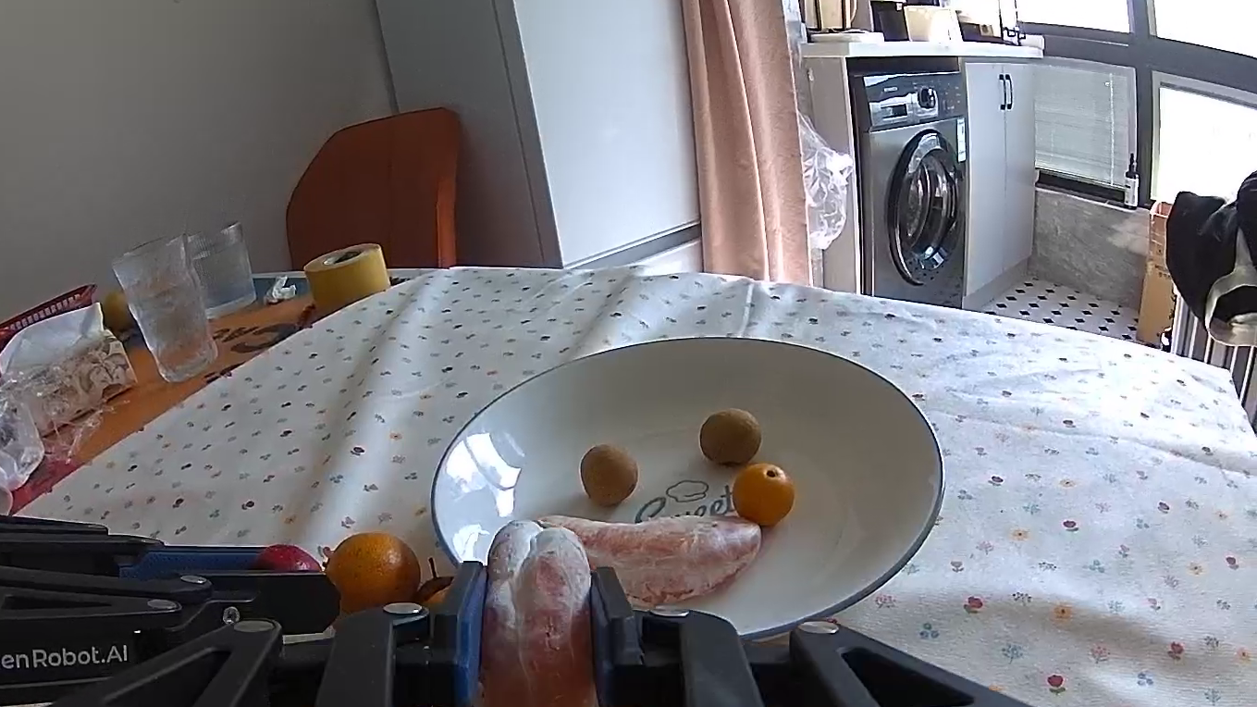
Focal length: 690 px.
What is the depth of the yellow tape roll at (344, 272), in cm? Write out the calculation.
Actual size ≈ 7.7 cm
Edge pixels: (310, 289), (385, 264)
Size in the image = √((385 - 310)² + (289 - 264)²) = 79 px
Distance from the camera = focal length · actual size / size in the image = 690 · 7.7 / 79 = 67.3 cm
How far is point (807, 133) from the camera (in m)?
1.300
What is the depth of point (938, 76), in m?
1.513
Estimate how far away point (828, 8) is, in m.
1.394
